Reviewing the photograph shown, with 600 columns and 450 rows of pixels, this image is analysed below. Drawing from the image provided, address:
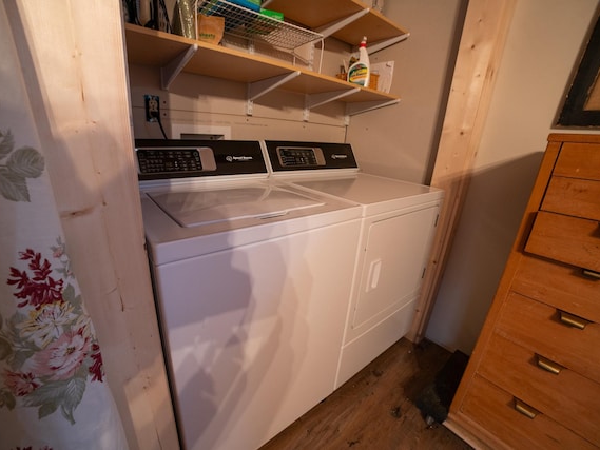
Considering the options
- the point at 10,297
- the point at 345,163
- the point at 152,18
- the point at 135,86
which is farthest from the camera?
the point at 345,163

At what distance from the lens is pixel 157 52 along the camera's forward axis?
1026mm

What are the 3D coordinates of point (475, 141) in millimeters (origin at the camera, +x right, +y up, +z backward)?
(1002, 478, -1504)

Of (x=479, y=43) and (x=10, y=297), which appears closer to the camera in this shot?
(x=10, y=297)

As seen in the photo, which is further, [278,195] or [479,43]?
[479,43]

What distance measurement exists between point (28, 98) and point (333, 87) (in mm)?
1495

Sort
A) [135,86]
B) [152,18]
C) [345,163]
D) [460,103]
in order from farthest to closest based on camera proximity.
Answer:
[345,163] > [460,103] > [135,86] > [152,18]

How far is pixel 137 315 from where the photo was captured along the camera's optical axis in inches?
24.5

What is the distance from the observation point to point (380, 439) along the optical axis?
127 centimetres

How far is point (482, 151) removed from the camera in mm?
1538

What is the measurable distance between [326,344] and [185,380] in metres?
0.61

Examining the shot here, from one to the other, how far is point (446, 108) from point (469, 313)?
130 centimetres

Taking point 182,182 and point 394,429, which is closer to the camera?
point 182,182

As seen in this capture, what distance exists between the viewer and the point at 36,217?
1.21 ft

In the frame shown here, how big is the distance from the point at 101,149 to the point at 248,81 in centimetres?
122

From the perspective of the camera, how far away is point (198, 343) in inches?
28.4

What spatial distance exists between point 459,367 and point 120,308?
178 cm

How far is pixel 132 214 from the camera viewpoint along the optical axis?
56cm

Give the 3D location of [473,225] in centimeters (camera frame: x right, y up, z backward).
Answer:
(108, 0, -163)

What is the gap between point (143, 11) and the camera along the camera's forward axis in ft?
2.97

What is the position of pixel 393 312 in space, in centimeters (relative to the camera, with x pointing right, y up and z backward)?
(55, -51, -152)

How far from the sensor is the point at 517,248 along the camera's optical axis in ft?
3.39

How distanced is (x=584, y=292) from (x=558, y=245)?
0.17m
